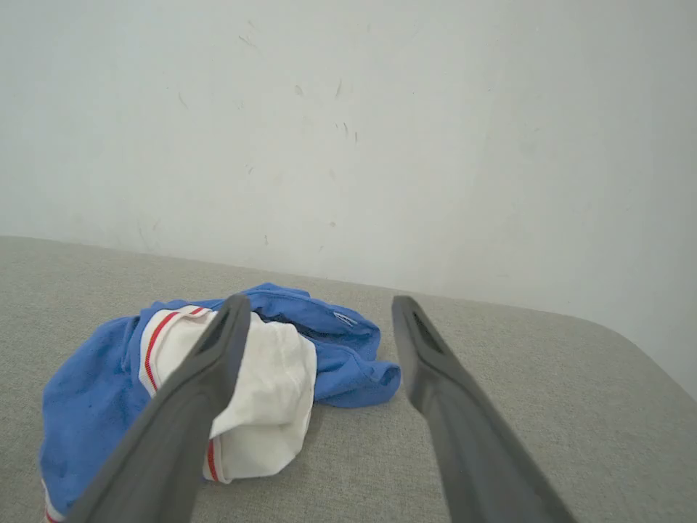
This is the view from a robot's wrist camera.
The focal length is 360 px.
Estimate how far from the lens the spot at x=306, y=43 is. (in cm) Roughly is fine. 54 centimetres
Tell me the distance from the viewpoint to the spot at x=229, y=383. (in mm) 84 millimetres
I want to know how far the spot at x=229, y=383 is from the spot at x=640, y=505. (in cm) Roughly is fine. 32 centimetres
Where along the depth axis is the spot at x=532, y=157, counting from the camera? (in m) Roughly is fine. 0.58 metres
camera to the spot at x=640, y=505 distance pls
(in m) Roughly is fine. 0.25 metres
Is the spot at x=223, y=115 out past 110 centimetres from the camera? Nope
